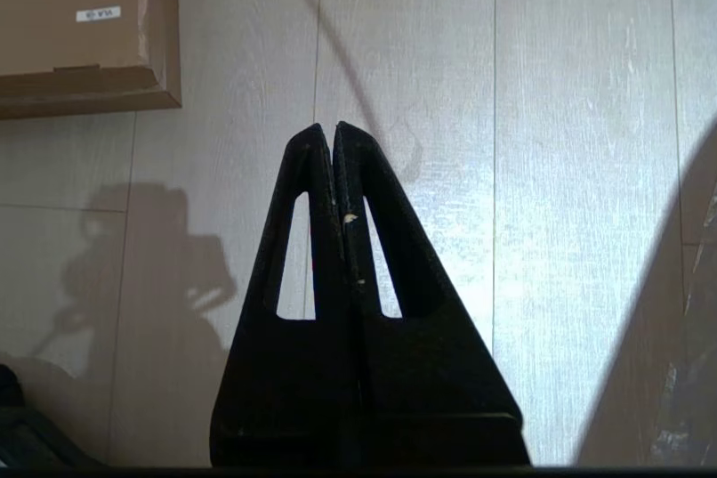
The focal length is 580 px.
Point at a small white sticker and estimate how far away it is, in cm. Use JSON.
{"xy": [100, 13], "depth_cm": 51.1}
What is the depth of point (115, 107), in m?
0.629
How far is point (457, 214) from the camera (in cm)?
62.6
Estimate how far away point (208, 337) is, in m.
0.625
